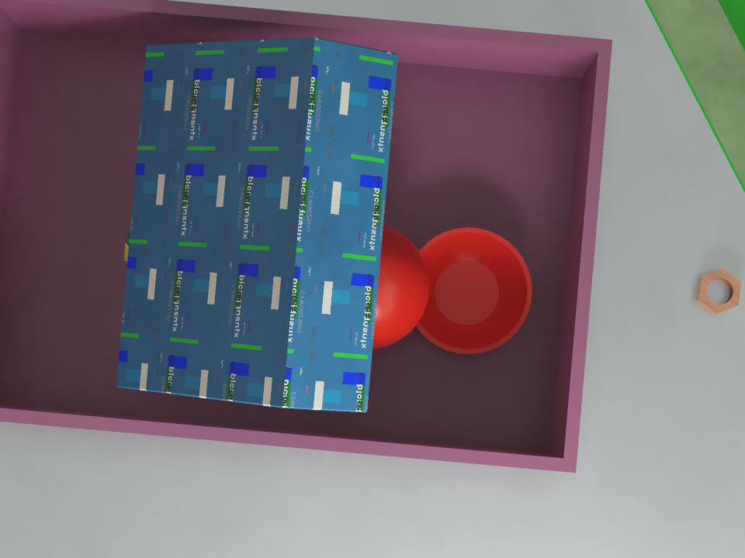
viewer distance to the bowl at column 473, row 291: 1.5 metres
viewer distance to the box at column 258, row 222: 1.4 metres
viewer distance to the nut at column 732, row 285: 1.5 metres
viewer distance to point column 682, row 341: 1.6 metres
viewer distance to point column 264, row 449: 1.5 metres
